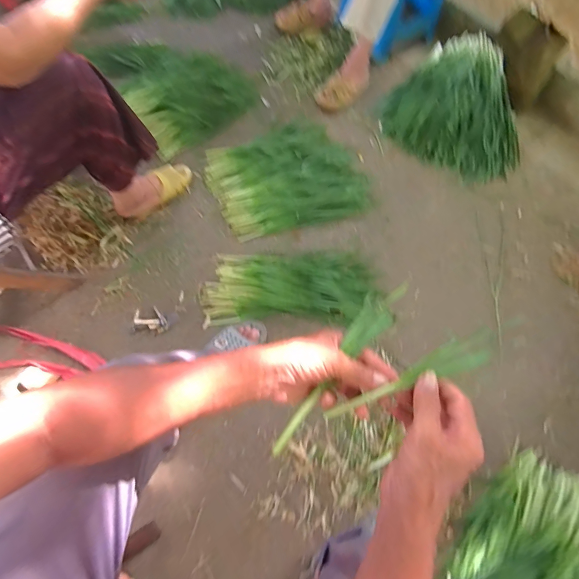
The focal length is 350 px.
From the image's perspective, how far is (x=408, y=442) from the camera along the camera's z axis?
318 mm

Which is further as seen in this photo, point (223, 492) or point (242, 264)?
point (242, 264)

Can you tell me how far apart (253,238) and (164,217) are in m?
0.271

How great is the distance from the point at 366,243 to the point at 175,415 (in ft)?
2.761

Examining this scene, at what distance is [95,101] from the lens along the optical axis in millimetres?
671

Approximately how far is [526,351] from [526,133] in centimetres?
83.5

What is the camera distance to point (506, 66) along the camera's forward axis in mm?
1257

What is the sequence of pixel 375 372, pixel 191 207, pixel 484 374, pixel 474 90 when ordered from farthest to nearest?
pixel 474 90
pixel 191 207
pixel 484 374
pixel 375 372

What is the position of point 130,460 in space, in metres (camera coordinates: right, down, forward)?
(-0.180, 0.193, 0.396)

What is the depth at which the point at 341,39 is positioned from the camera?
1.445 m

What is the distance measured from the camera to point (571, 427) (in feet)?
2.834

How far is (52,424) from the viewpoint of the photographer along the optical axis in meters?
0.319

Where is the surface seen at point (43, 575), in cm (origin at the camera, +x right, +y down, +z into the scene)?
(-25.6, 29.7, 36.4)

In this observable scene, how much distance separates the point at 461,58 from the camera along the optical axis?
47.78 inches

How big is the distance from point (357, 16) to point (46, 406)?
1.375 m

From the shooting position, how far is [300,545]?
74.9cm

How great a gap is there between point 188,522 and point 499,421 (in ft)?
2.540

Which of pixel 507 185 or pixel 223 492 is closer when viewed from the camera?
pixel 223 492

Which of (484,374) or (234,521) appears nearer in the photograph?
(234,521)

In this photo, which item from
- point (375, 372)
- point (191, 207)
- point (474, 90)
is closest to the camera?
point (375, 372)

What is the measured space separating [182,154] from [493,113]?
1058mm

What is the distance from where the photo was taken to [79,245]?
38.47 inches

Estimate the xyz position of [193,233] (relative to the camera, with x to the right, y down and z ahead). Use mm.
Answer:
(-285, -167, 1039)
